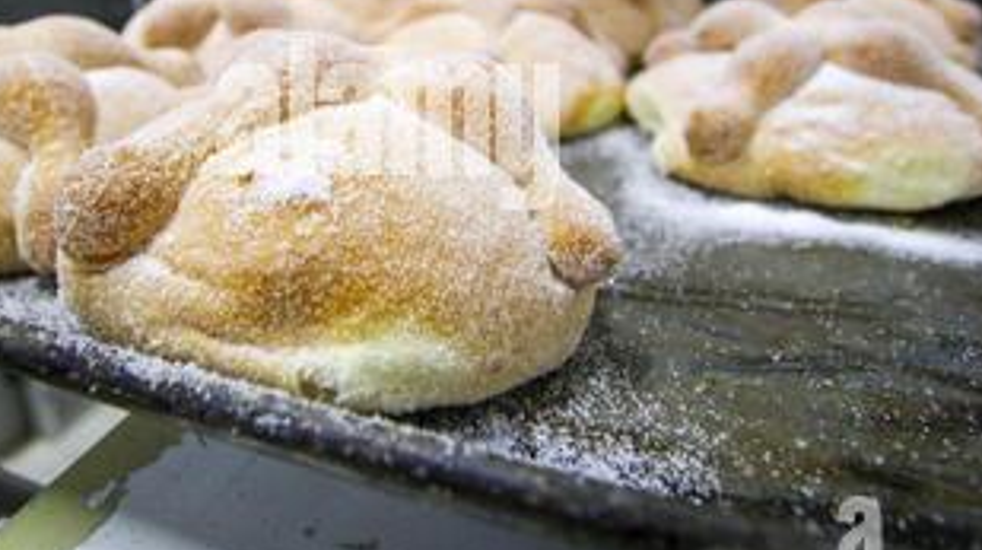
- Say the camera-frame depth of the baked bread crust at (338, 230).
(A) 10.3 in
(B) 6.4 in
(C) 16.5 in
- (A)
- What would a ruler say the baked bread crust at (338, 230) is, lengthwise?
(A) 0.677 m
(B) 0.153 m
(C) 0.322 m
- (B)
